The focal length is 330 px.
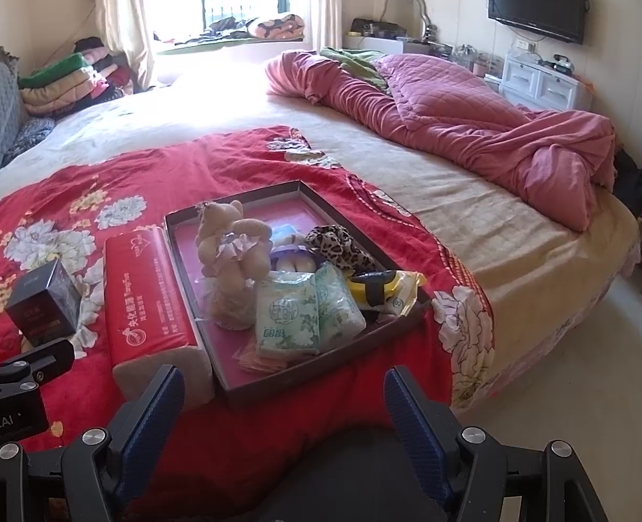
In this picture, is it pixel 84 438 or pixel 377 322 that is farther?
pixel 377 322

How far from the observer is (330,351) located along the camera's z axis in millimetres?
275

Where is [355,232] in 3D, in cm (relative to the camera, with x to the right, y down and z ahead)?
(4.5, -3.8, 42.6)

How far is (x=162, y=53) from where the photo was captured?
2211 mm

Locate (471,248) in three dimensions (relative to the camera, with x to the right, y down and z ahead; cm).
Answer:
(23.0, -2.2, 46.2)

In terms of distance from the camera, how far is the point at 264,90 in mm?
1226

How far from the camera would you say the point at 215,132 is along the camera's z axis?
831 millimetres

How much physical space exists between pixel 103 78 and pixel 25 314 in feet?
6.633

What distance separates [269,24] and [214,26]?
720mm

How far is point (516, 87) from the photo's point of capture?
1.590m

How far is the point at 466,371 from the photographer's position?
1.124ft

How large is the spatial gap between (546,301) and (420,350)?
0.920 ft

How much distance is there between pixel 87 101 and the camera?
1396 mm

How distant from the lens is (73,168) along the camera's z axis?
2.027 ft

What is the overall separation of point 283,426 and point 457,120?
80.4 cm

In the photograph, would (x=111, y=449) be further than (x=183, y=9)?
No

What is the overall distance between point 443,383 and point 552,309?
0.289 meters

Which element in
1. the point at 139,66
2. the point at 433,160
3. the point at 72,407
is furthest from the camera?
the point at 139,66

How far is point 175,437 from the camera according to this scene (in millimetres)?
235

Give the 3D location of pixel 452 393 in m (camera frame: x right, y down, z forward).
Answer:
(0.155, 0.147, 0.331)

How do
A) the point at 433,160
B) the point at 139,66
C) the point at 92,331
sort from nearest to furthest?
the point at 92,331 → the point at 433,160 → the point at 139,66

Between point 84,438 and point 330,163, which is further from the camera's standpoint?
point 330,163

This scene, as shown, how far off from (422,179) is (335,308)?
17.39 inches
